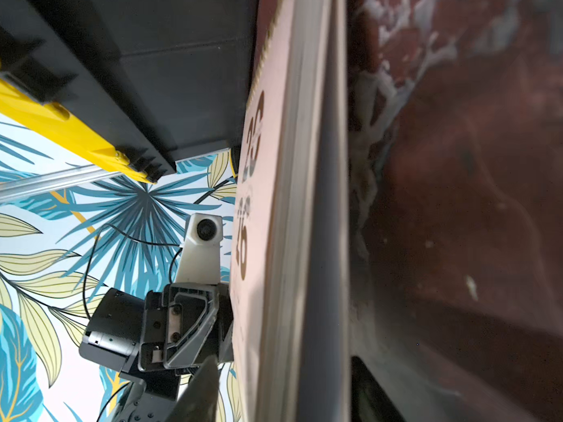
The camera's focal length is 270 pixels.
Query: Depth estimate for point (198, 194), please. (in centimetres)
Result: 79.7 cm
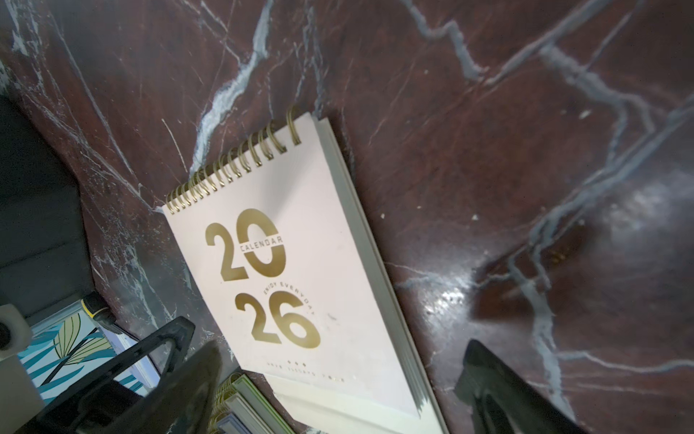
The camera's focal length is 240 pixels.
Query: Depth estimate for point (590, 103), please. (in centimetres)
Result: 6.4 cm
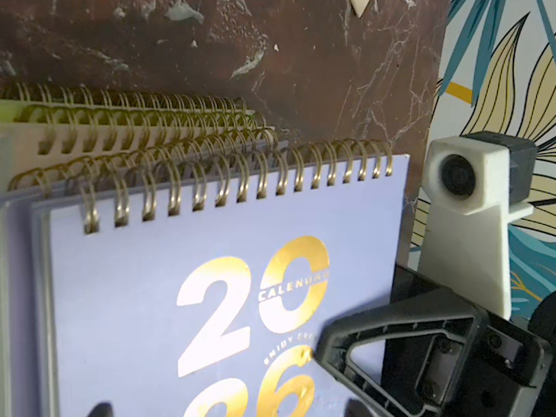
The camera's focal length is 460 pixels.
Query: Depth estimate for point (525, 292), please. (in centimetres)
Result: 65.3 cm
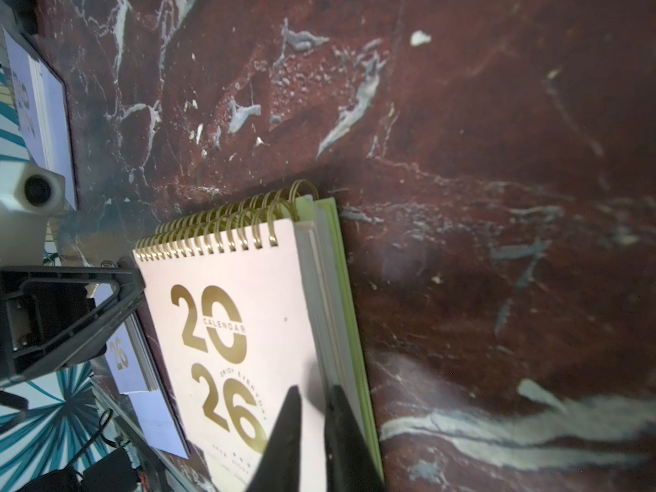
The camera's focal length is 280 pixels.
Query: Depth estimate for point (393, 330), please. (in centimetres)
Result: 10.7 cm
